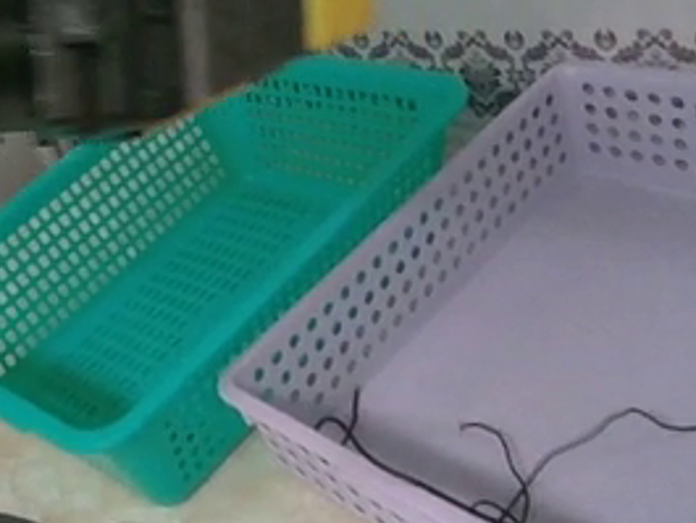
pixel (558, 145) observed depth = 0.723 m
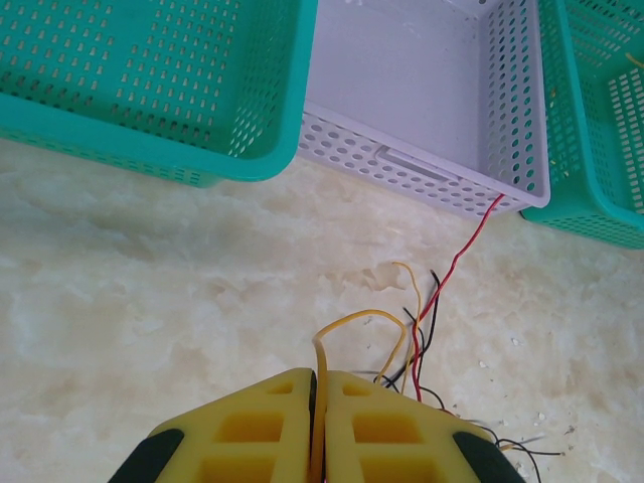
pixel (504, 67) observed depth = 0.450 m
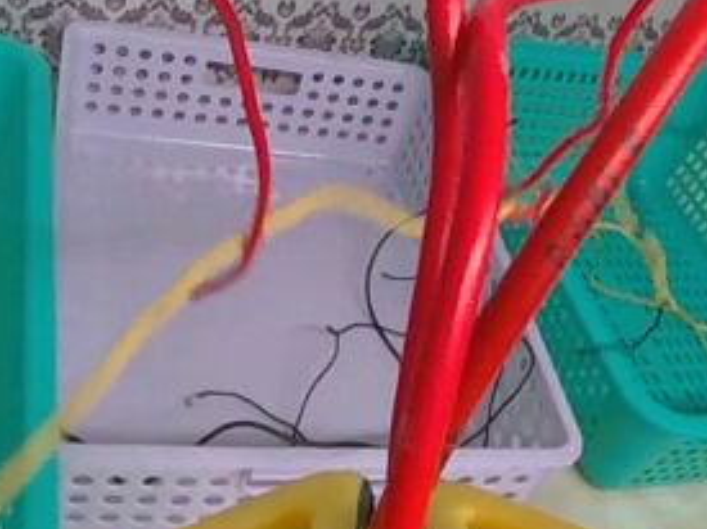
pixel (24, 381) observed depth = 0.411 m
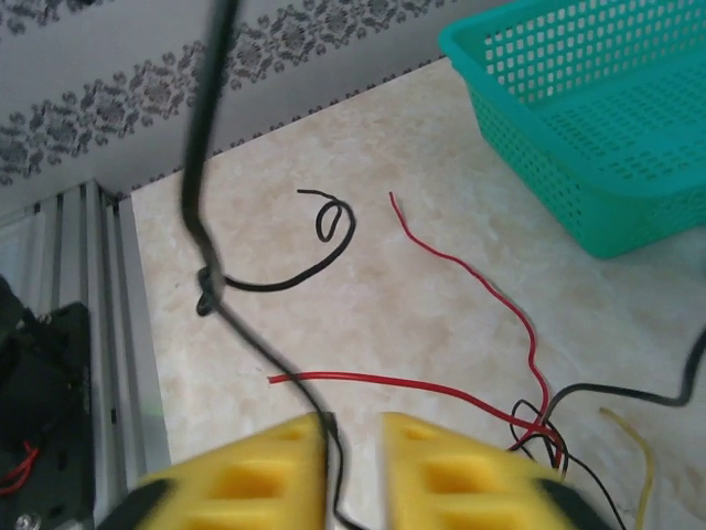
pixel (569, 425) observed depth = 0.262 m
